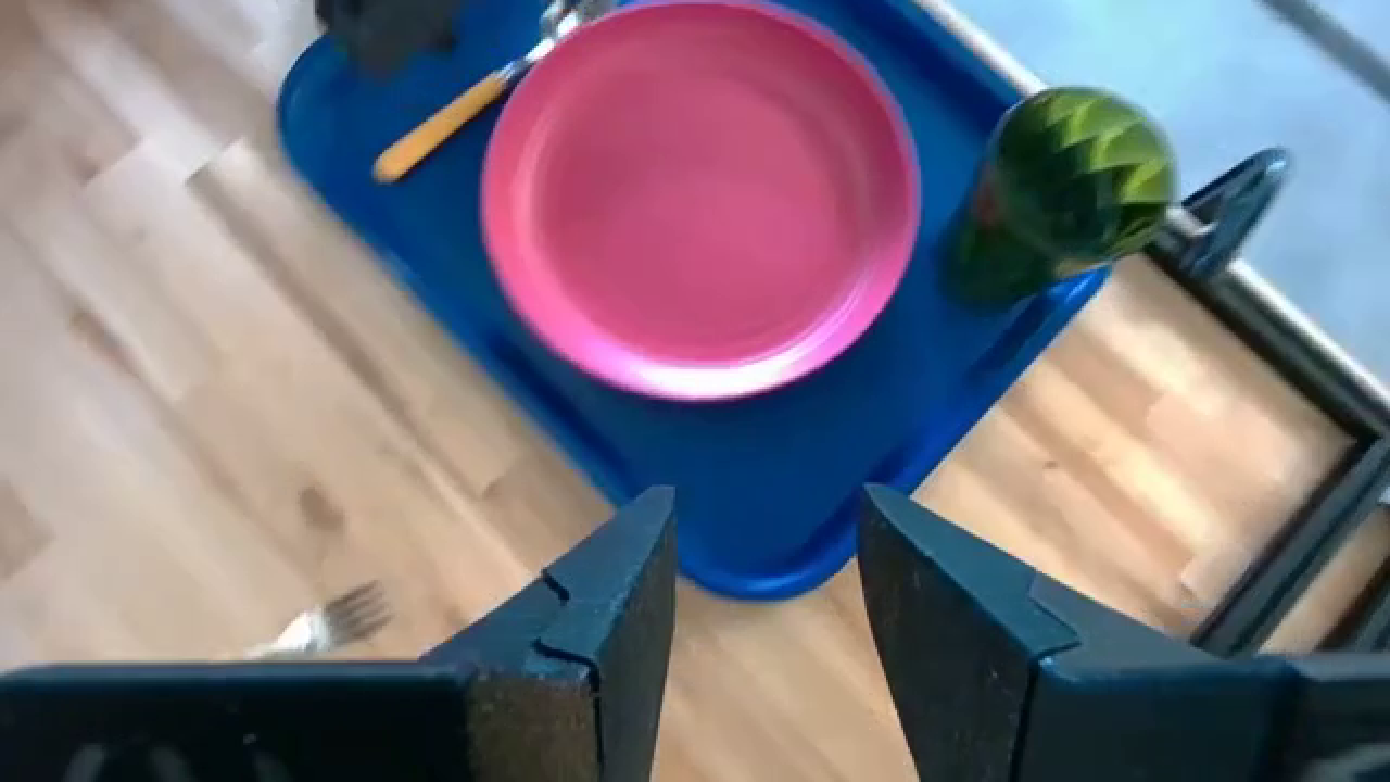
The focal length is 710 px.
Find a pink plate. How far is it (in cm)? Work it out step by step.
Pixel: (702, 170)
Edge pixels: (483, 199), (917, 199)
Size in pixels = 917 - 483 = 434 px
True size ~ 25.1 cm
Depth = focal length * true size / size in pixels = 710 * 25.1 / 434 = 41.1 cm
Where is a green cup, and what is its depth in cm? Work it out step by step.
Pixel: (1065, 207)
Edge pixels: (980, 173), (1143, 245)
Size in pixels = sqrt((1143 - 980)**2 + (245 - 173)**2) = 178 px
True size ~ 8.1 cm
Depth = focal length * true size / size in pixels = 710 * 8.1 / 178 = 32.3 cm
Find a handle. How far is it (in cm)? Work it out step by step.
Pixel: (402, 155)
Edge pixels: (376, 178), (506, 70)
Size in pixels = sqrt((506 - 376)**2 + (178 - 70)**2) = 169 px
True size ~ 10.8 cm
Depth = focal length * true size / size in pixels = 710 * 10.8 / 169 = 45.4 cm
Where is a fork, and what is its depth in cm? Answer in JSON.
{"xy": [339, 622], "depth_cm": 39.5}
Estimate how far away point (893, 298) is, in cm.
44.0
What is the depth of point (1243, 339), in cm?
43.8
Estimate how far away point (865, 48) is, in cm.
47.0
